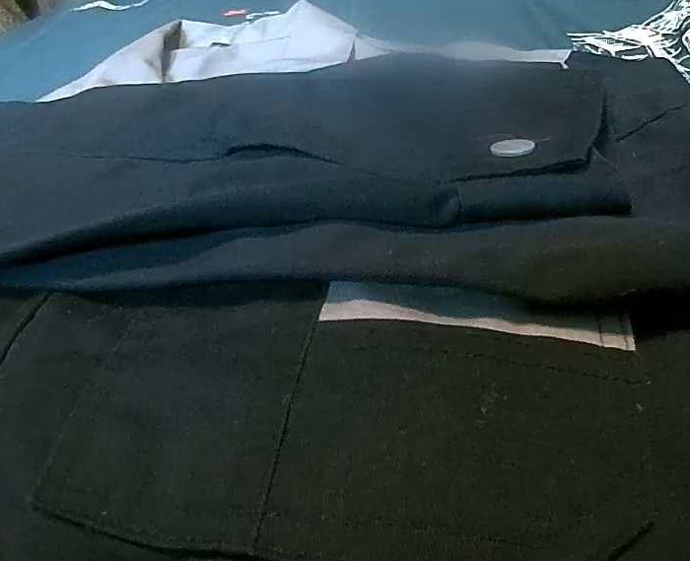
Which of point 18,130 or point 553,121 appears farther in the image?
point 18,130

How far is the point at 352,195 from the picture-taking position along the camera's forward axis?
172 mm

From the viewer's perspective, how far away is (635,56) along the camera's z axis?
0.295 meters

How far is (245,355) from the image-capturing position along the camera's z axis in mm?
136

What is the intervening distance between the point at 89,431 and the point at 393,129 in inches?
5.62

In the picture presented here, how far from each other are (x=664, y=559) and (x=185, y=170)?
0.184 m

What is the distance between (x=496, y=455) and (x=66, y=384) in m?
0.103

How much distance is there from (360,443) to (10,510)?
0.258ft

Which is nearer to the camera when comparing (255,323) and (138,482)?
(138,482)

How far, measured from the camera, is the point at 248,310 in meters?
0.148

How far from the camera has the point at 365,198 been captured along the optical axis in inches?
6.72

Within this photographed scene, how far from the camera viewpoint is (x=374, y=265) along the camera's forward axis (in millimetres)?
149

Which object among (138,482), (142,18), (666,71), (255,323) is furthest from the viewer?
(142,18)

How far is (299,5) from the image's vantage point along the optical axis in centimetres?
37.9

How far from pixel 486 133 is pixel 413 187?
0.047m

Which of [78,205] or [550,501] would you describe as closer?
[550,501]

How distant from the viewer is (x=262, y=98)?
25.5 centimetres

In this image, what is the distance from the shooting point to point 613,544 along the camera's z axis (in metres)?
0.088

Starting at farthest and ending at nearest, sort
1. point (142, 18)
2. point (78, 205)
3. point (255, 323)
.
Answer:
point (142, 18) → point (78, 205) → point (255, 323)

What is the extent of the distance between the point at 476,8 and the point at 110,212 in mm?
304

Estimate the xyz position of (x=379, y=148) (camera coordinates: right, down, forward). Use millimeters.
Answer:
(10, -44, 201)

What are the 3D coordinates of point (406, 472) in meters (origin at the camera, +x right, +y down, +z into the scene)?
(0.011, 0.034, 0.105)

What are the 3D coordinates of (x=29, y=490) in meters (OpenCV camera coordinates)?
(-0.071, 0.041, 0.115)
